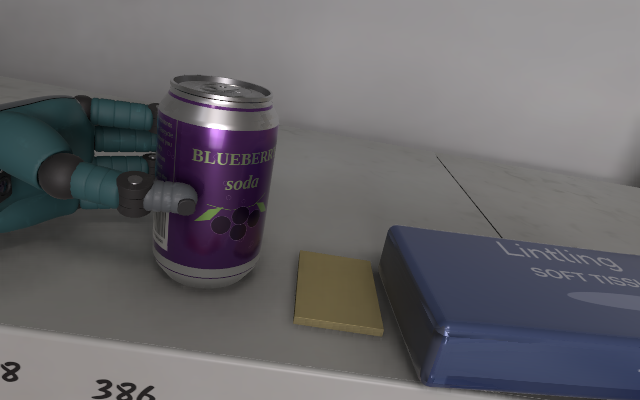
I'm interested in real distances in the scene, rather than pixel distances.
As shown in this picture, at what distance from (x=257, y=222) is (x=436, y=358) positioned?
12.0 centimetres

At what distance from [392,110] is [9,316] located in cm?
58.6

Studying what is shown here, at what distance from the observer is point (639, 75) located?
26.88 inches

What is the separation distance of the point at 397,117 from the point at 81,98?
514mm

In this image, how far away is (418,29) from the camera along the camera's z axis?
0.66m

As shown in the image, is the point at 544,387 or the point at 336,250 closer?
the point at 544,387

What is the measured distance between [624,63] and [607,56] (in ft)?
0.10

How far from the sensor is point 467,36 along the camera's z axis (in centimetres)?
66.2

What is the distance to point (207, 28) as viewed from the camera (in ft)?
2.16

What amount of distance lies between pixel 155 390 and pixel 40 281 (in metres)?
0.09

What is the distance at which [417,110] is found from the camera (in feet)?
2.31

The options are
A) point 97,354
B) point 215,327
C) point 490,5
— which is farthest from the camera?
point 490,5

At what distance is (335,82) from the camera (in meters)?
0.69

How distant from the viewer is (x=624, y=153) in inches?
28.74

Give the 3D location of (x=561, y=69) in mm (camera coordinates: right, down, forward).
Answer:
(364, -197, 679)

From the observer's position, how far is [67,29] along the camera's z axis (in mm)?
659

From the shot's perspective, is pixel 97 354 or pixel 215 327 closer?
pixel 97 354

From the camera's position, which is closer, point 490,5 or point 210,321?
point 210,321

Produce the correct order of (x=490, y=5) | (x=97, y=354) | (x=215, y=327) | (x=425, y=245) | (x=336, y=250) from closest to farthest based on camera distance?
1. (x=97, y=354)
2. (x=215, y=327)
3. (x=425, y=245)
4. (x=336, y=250)
5. (x=490, y=5)

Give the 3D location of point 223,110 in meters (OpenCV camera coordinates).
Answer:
(-0.048, -0.044, 0.224)

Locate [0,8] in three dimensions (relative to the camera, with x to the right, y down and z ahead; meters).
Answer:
(-0.459, -0.275, 0.648)

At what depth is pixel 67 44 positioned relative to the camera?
2.187 feet

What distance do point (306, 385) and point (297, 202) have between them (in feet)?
0.68
